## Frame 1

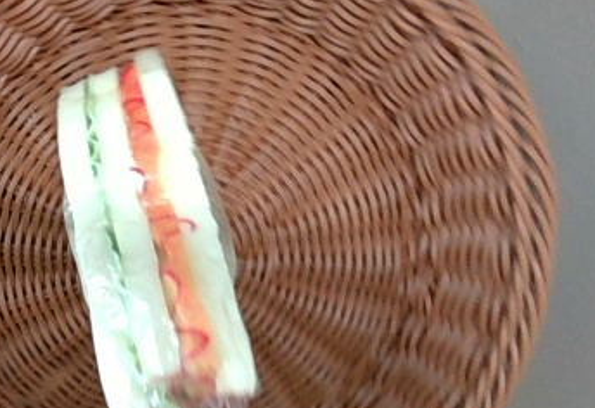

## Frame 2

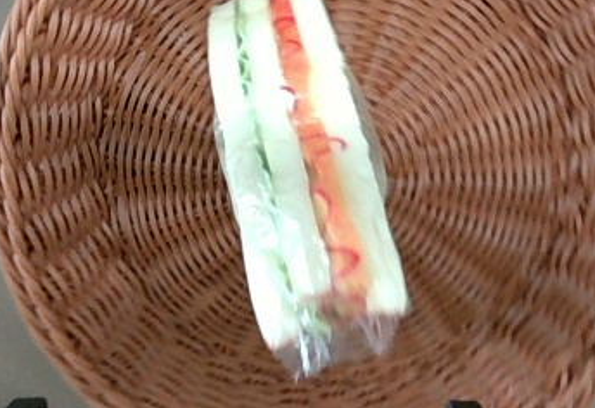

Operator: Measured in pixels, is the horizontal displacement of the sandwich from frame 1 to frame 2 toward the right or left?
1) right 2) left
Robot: 1
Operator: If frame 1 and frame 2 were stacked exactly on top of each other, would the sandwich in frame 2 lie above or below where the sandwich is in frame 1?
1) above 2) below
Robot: 1
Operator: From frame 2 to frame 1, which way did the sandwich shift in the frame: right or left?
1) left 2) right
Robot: 1
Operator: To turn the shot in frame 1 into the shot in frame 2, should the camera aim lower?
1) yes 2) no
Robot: 1
